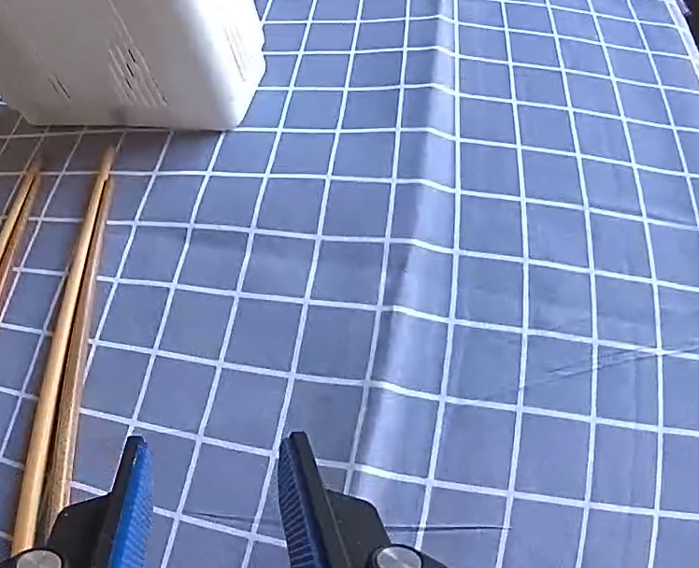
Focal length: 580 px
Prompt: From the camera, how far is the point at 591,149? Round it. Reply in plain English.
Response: The point at 591,149 has a depth from the camera of 23 centimeters.

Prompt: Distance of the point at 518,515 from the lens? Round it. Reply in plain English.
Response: From the lens, the point at 518,515 is about 16 centimeters away.

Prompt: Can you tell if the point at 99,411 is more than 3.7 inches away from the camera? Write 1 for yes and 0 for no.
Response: 1

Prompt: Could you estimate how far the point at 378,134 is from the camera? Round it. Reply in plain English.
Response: From the lens, the point at 378,134 is about 24 centimeters away.

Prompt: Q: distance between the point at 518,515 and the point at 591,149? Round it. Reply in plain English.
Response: Going straight from the point at 518,515 to the point at 591,149 covers 15 centimeters.

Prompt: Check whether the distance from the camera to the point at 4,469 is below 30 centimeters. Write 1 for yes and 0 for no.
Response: 1

